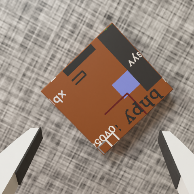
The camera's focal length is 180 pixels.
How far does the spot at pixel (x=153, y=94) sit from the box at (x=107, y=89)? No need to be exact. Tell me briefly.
approx 4 cm
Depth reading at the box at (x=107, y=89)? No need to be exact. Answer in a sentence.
Its depth is about 17 cm.
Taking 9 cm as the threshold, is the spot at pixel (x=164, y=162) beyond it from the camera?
yes
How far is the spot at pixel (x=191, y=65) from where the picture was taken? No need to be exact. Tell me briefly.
19 cm or so.
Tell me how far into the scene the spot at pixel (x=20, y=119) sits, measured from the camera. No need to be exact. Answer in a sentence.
The depth is 19 cm.
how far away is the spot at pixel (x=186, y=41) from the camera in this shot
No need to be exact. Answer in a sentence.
That's 18 cm.
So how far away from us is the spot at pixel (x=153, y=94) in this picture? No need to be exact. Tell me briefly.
17 cm or so.
